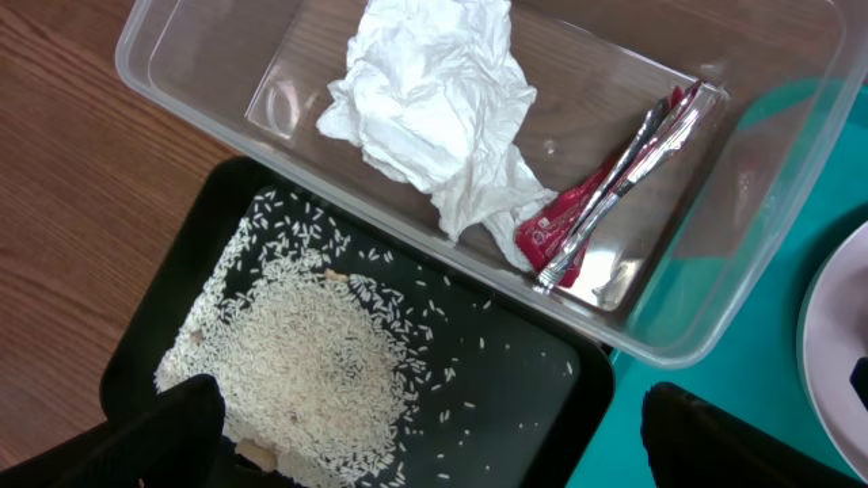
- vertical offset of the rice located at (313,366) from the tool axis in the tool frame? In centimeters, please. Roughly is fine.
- In the end effector's frame, the vertical correction needed to align with the rice located at (313,366) is 13 cm down.
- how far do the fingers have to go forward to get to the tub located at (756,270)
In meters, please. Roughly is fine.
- Estimated 0.08 m.
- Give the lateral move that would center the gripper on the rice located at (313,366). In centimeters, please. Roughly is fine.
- Close to 8 cm to the left.
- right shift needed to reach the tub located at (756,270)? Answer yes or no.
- Yes
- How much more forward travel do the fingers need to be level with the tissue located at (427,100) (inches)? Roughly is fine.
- Roughly 8 in.
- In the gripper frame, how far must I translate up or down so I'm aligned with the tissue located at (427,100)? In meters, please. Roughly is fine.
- The up/down move of the end effector in its own frame that lines it up with the tissue located at (427,100) is 0.03 m up.
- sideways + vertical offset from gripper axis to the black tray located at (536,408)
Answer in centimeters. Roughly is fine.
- The in-plane displacement from the gripper axis to the black tray located at (536,408) amounts to 6 cm to the right and 14 cm down.
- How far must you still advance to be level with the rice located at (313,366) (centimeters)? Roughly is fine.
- The rice located at (313,366) is 16 cm ahead.
